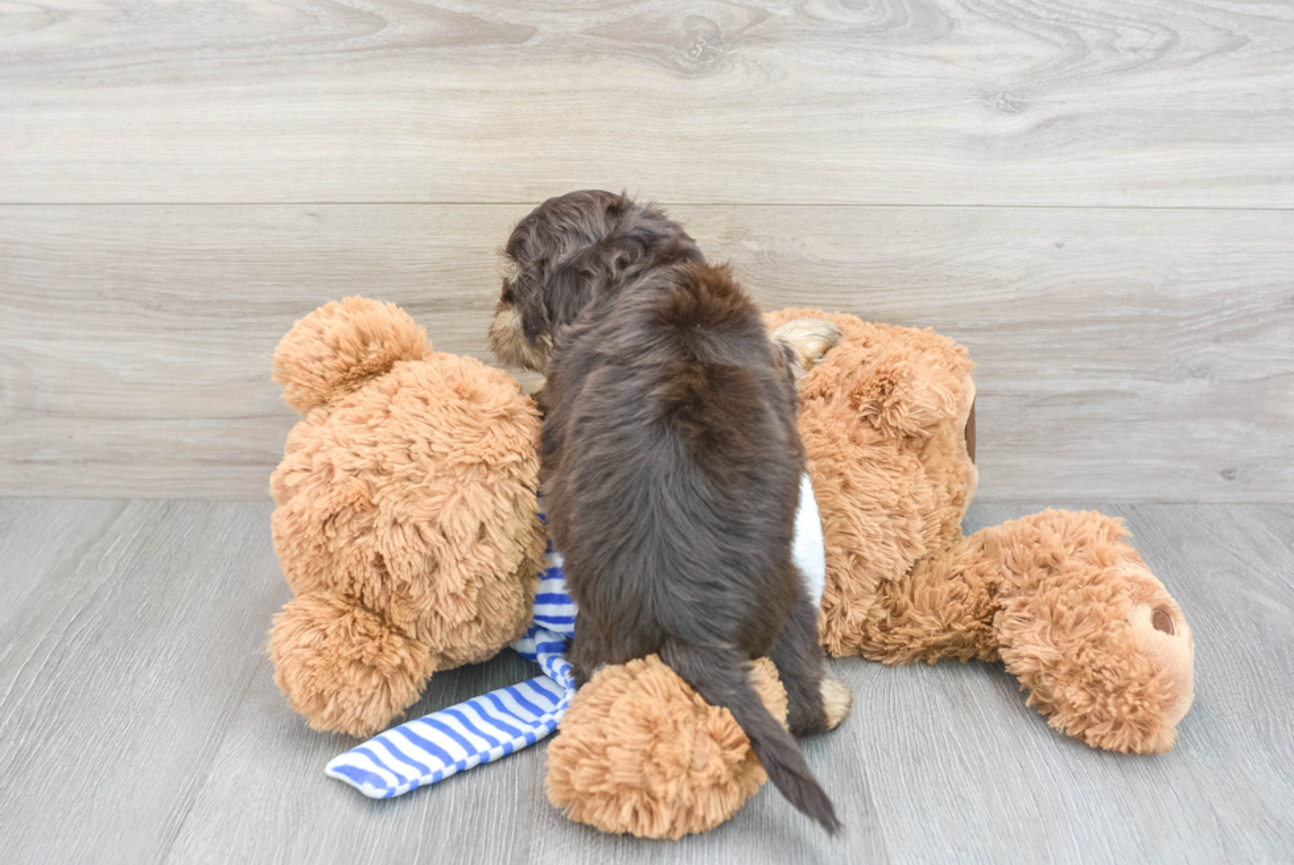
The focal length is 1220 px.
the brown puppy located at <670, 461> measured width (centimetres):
14.6
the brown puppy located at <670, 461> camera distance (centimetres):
54.3
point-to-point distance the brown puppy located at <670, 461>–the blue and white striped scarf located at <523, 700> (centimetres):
17.4
